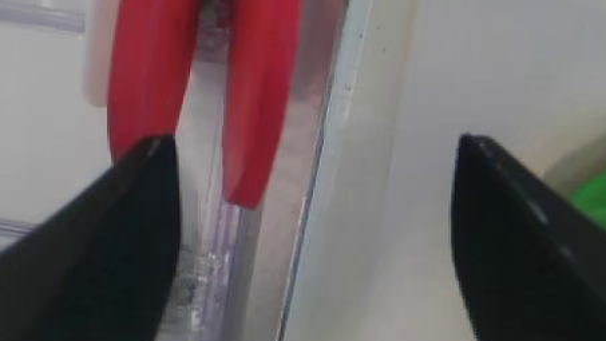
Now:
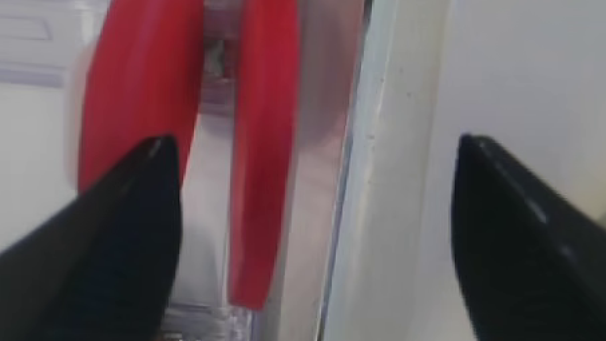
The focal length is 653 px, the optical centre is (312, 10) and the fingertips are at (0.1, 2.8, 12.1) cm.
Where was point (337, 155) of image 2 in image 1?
[319, 102]
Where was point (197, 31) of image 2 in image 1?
out of view
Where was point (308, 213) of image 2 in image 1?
[289, 157]
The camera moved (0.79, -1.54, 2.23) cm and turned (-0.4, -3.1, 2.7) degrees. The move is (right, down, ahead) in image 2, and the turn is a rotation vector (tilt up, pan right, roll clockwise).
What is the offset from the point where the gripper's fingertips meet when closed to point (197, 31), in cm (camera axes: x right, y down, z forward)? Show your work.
In image 1: out of view, so can't triangulate
Depth by eye ≈ 18.5 cm
Right of the camera = (x − centre x) × depth ÷ focal length = (197 − 312) × 18.5 ÷ 653 = -3.3 cm
Down from the camera = (y − centre y) × depth ÷ focal length = (31 − 10) × 18.5 ÷ 653 = 0.6 cm
Offset = (right, down, depth) − fingertips = (-3.3, 0.6, 18.5) − (0.1, 2.8, 12.1) = (-3.4, -2.2, 6.4) cm
Would the fingertips close on that exact spot? no
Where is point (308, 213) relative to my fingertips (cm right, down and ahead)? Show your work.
In image 1: (289, 157)
Lens distortion: small
Corrected for the turn = (289, 157) rotated by (0.4, 3.1, -2.7) degrees = (331, 152)
Parallax in y = 152 − 213 = -61 px
Pixels from centre = 152 − 10 = 142 px
Depth = (focal length × move down − pixels from centre × move ahead) ÷ parallax = (653 × (-1.54) − 142 × 2.23) ÷ (-61) = (-1005.62 − 316.66) ÷ (-61) = -1322.28 ÷ (-61) = 21.7 cm
Right of the camera = (x − centre x) × depth ÷ focal length = (308 − 312) × 21.7 ÷ 653 = -0.1 cm
Down from the camera = (y − centre y) × depth ÷ focal length = (213 − 10) × 21.7 ÷ 653 = 6.7 cm
Offset = (right, down, depth) − fingertips = (-0.1, 6.7, 21.7) − (0.1, 2.8, 12.1) = (-0.2, 3.9, 9.6) cm
Would the fingertips close on that exact spot? no
